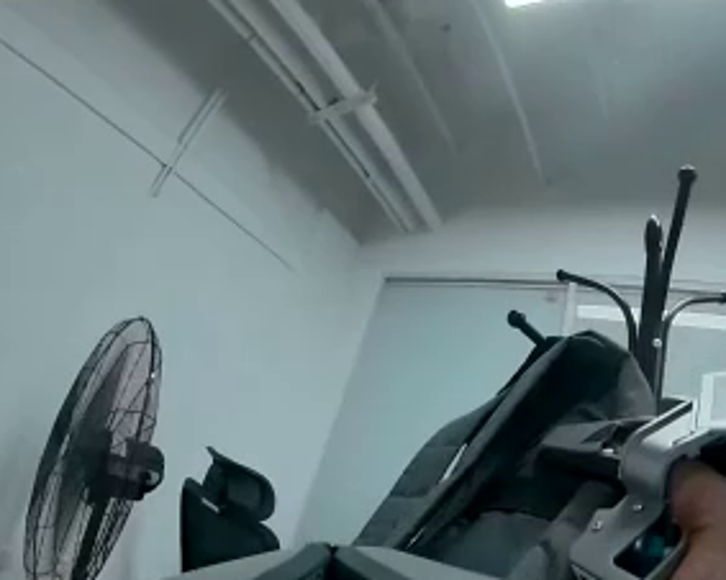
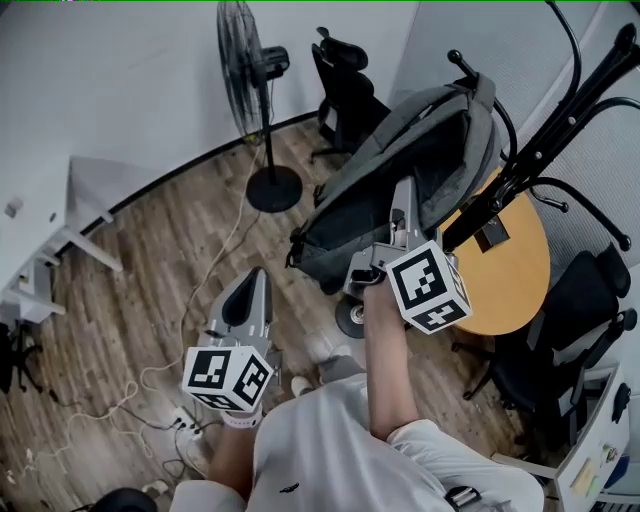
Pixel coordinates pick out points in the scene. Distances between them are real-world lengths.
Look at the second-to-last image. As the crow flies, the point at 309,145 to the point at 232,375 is one hundred thirty-seven centimetres.
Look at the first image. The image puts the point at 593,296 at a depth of one hundred sixty-six centimetres.
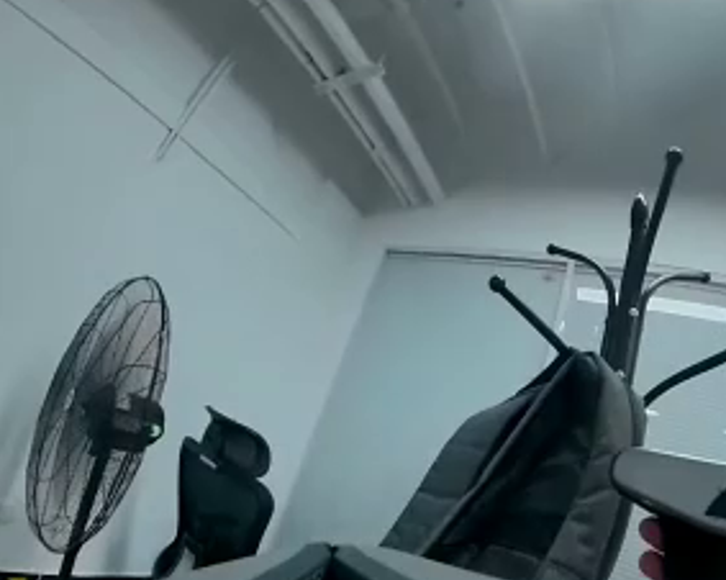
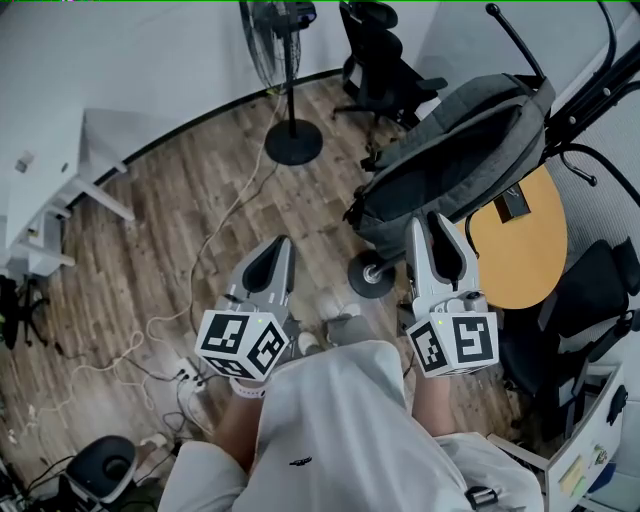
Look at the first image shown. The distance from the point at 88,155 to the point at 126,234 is thirty-four centimetres.
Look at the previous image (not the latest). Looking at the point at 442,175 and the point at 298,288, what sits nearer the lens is the point at 298,288.
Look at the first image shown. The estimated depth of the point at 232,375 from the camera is one hundred seventy centimetres.
